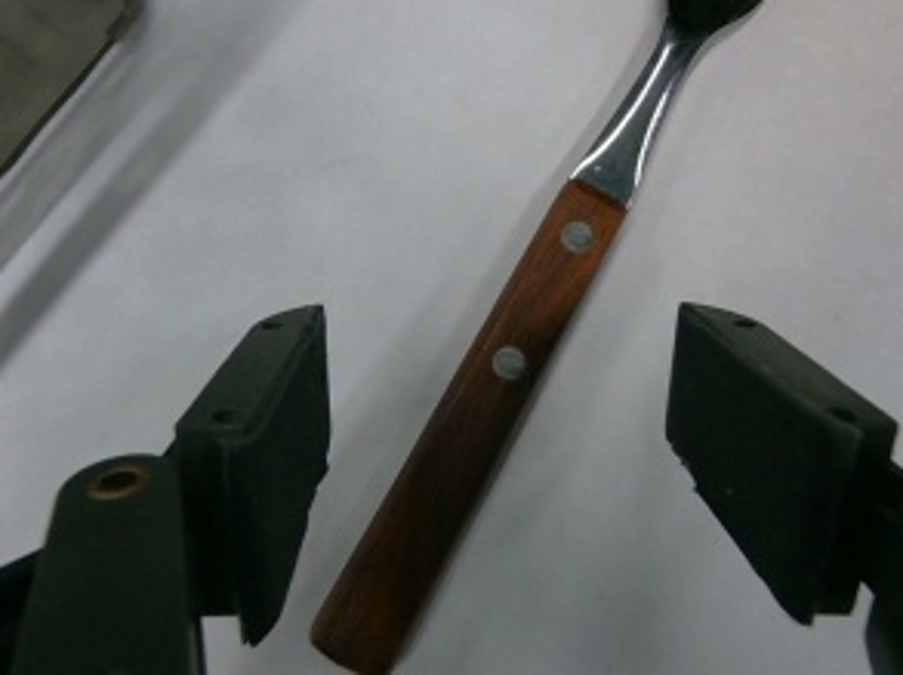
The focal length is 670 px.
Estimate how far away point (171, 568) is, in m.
0.053
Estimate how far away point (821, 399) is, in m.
0.071
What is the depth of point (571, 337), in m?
0.132
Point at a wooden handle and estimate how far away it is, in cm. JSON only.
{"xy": [368, 621], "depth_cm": 11.8}
